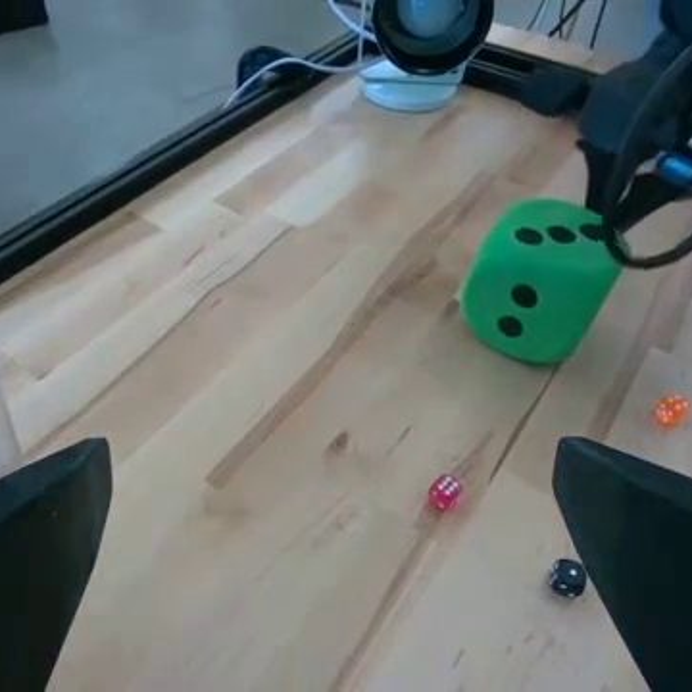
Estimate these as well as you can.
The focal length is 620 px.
Query: Sliding the green die at column 546, row 271 straight sideways in the image until it meets the orange die at column 673, row 404, which direction would it travel: right or left?
A) right B) left
Result: A
Query: If this image were rotated 180 degrees, on which side of the green die at column 546, row 271 would the orange die at column 673, row 404 be, left or right?
A) left B) right
Result: A
